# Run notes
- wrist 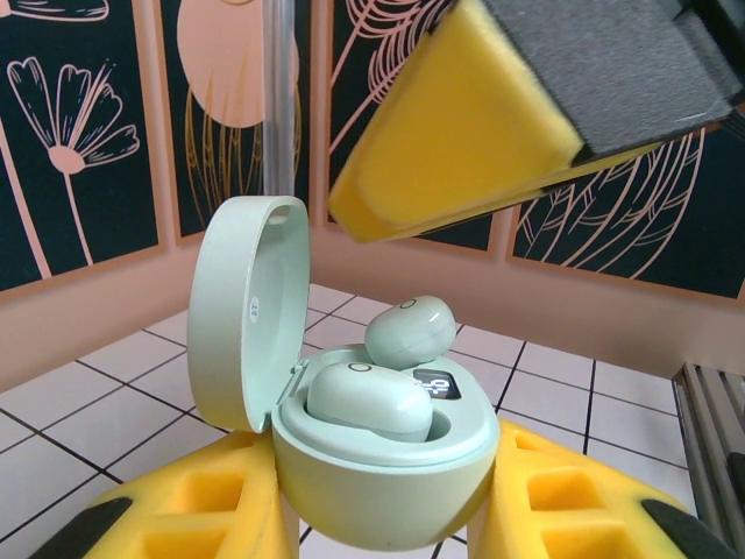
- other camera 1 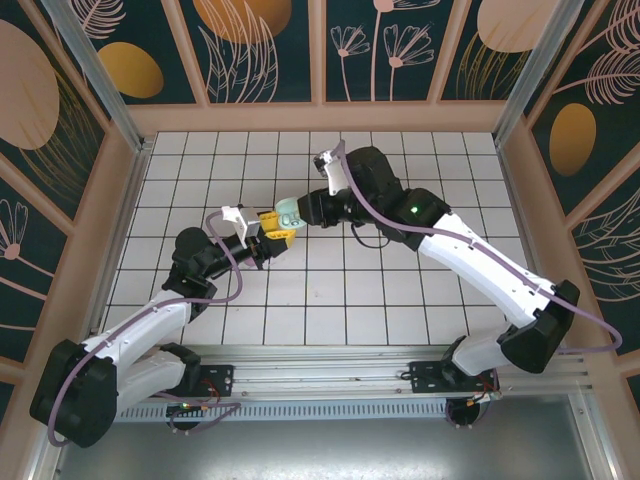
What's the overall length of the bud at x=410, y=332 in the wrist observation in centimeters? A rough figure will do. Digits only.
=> 2
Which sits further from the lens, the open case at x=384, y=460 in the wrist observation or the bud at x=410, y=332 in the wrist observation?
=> bud
